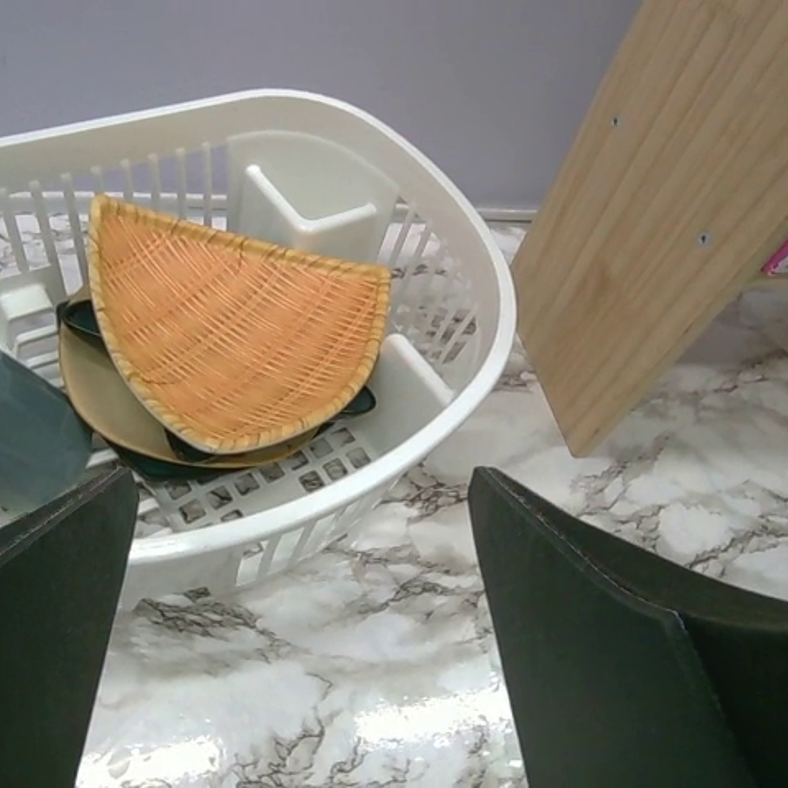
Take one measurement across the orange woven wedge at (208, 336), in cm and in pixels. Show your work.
Actual size ≈ 18.4 cm
Opposite edges: (96, 308), (366, 377)
Size in the image = √((366 − 96)² + (377 − 308)²) = 279 px
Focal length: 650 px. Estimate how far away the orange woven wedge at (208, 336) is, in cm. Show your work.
Distance = focal length × actual size / size in the image = 650 × 18.4 / 279 = 42.9 cm
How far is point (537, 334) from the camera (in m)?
0.59
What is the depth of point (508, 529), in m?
0.12
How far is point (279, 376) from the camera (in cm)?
45.2
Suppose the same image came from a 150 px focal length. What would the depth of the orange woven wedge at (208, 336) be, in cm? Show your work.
Distance = focal length × actual size / size in the image = 150 × 18.4 / 279 = 9.9 cm
